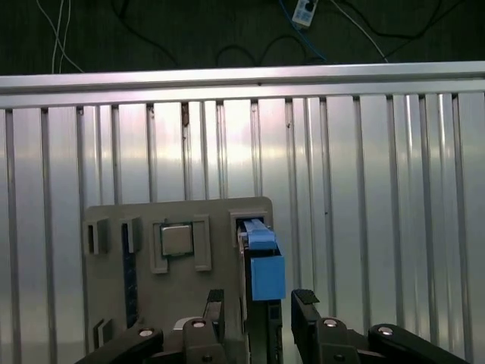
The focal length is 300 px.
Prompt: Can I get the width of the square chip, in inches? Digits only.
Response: 1.3

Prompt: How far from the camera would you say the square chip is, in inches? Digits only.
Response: 12.7

